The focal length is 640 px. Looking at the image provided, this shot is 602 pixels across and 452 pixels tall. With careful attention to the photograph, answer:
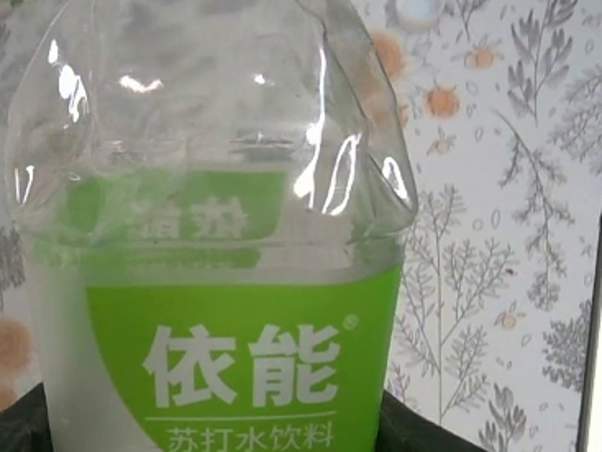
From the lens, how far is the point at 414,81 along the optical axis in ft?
1.475

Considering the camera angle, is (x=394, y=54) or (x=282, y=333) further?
(x=394, y=54)

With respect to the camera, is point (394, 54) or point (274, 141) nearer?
point (274, 141)

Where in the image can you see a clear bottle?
(214, 390)

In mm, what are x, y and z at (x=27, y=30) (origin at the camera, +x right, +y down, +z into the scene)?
(-216, -155, 499)

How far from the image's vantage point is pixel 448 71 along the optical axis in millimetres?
448

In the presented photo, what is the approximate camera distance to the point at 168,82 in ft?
0.274

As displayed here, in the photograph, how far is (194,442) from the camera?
0.086 meters

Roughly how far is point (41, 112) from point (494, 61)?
0.405 meters

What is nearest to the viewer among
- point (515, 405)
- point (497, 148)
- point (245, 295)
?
point (245, 295)

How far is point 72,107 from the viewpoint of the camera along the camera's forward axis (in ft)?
0.272

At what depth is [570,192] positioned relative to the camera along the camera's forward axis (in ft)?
1.378

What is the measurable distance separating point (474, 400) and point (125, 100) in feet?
1.179

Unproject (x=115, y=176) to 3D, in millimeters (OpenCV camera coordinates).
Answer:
(-23, -6, 80)

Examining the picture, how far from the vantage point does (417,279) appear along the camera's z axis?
41.7 centimetres

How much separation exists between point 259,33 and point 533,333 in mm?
358

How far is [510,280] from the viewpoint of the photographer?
1.349 ft

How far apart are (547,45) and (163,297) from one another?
421mm
